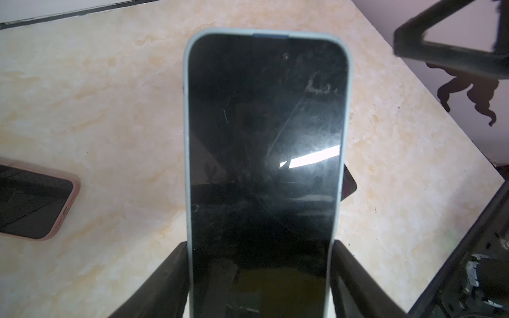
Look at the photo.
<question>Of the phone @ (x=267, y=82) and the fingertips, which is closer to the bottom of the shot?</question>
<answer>the fingertips</answer>
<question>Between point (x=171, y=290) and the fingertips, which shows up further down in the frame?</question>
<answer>point (x=171, y=290)</answer>
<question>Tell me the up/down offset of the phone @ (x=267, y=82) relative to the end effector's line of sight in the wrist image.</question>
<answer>up by 3.1 in</answer>
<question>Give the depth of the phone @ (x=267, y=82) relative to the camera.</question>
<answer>3.0 in</answer>
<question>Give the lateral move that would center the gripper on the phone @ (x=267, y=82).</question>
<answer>right by 0.2 in</answer>
